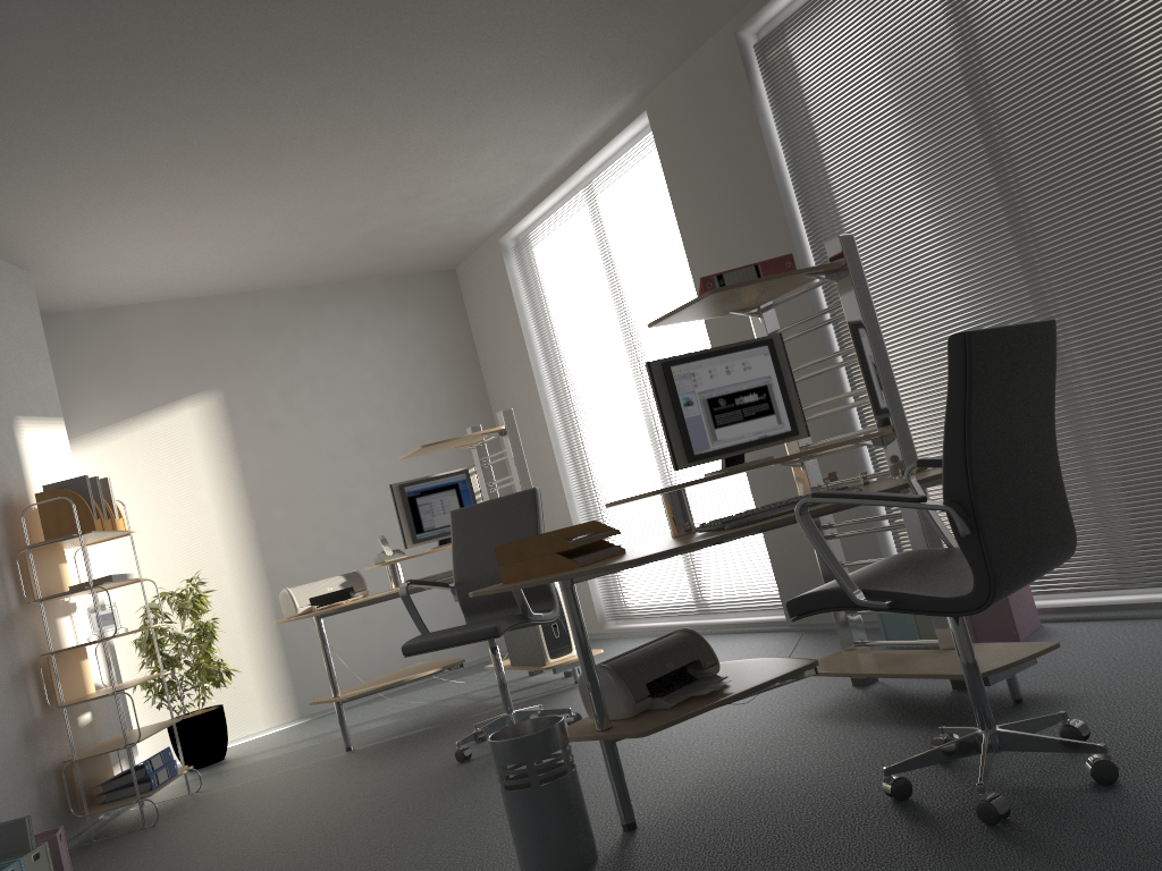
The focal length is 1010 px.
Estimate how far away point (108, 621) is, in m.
4.88
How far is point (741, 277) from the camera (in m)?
3.49
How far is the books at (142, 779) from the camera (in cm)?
485.7
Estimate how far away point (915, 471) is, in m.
3.18
